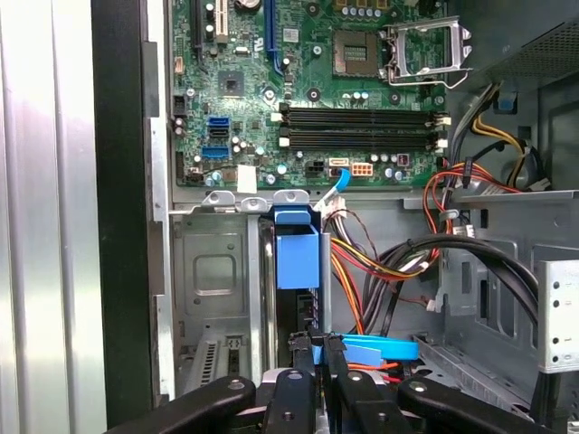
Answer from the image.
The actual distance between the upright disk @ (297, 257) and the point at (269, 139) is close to 0.163 metres.
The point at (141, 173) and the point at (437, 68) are 0.278 metres apart.
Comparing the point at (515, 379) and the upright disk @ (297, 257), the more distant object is the point at (515, 379).
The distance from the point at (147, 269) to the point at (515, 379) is 0.265 metres.
